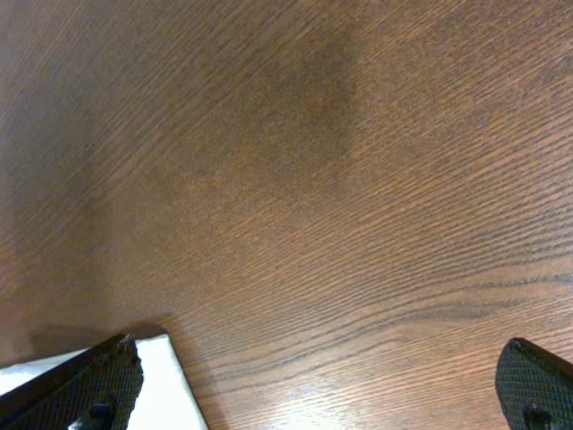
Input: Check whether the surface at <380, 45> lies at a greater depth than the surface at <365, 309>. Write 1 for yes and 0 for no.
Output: 0
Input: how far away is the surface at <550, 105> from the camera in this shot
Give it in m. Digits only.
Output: 0.153
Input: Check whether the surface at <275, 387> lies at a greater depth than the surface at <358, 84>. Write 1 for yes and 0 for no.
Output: 1
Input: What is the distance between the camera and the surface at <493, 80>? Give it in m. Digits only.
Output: 0.160
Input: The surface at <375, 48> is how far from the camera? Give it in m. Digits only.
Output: 0.180
